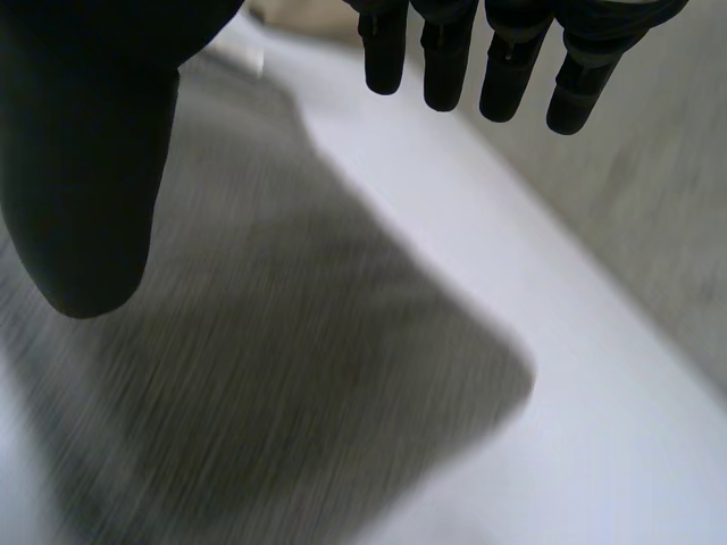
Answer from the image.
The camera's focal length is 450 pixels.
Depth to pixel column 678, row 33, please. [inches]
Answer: It's 21.3in away.
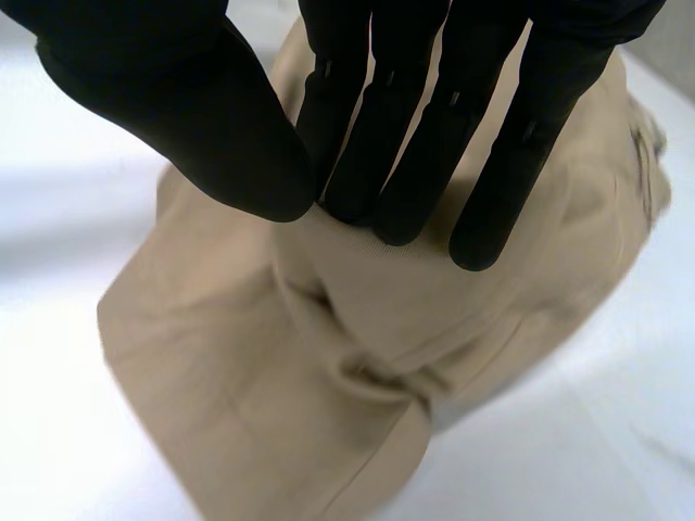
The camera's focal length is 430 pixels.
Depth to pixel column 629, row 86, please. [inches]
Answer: It's 23.7in away.
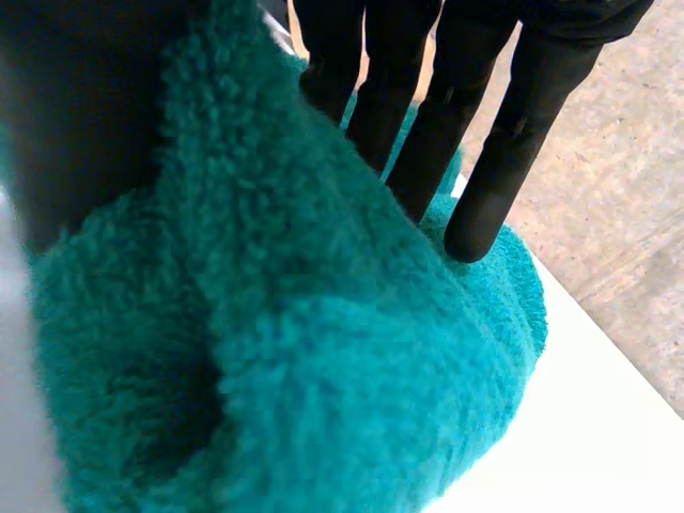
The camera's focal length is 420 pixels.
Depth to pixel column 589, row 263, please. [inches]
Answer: It's 23.3in away.
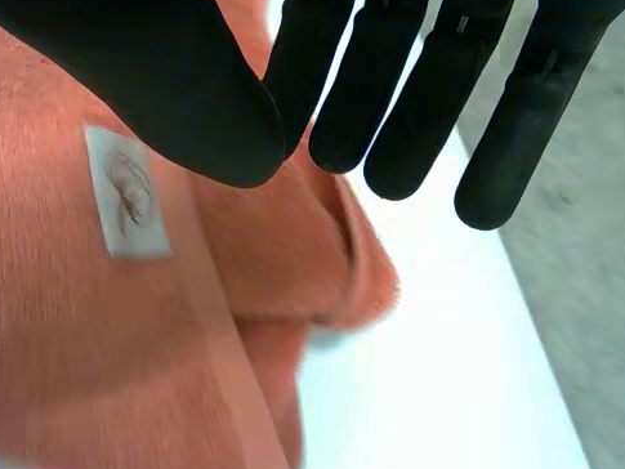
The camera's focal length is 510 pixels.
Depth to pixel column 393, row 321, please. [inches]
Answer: It's 13.8in away.
